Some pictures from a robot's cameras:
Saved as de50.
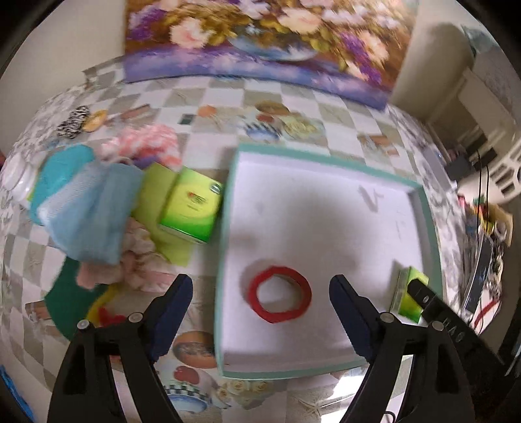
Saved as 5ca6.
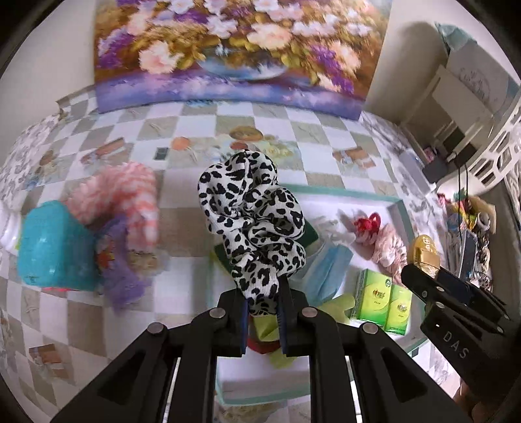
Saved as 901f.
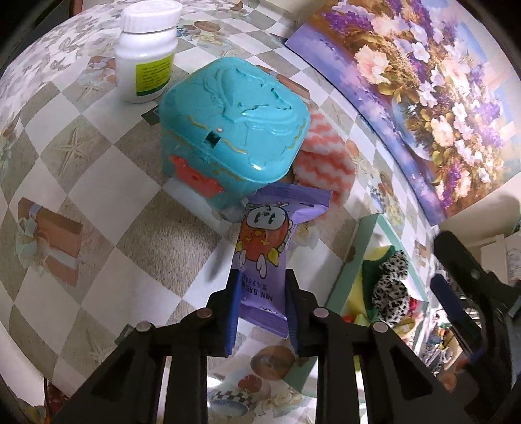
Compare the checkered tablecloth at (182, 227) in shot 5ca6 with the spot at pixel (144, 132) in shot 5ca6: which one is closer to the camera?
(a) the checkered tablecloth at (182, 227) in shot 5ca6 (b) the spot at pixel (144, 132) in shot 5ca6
(a) the checkered tablecloth at (182, 227) in shot 5ca6
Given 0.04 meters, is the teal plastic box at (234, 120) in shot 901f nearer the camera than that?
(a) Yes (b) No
(b) No
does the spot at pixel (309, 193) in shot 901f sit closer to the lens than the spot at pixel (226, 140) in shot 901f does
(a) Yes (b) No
(b) No
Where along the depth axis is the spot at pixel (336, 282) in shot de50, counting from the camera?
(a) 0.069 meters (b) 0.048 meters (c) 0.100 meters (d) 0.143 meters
(c) 0.100 meters
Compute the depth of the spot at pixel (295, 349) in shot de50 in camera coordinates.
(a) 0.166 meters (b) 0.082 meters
(a) 0.166 meters
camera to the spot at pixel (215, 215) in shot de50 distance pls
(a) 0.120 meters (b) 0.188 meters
(b) 0.188 meters
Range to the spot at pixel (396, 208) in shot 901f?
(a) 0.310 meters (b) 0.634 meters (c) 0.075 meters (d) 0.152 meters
(a) 0.310 meters
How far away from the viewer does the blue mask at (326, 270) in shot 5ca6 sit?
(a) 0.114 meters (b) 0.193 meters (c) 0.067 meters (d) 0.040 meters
(b) 0.193 meters
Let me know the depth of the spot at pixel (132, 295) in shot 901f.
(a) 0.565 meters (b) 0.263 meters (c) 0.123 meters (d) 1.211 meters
(c) 0.123 meters
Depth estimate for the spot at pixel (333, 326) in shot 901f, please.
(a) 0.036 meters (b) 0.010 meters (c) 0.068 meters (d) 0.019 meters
(c) 0.068 meters
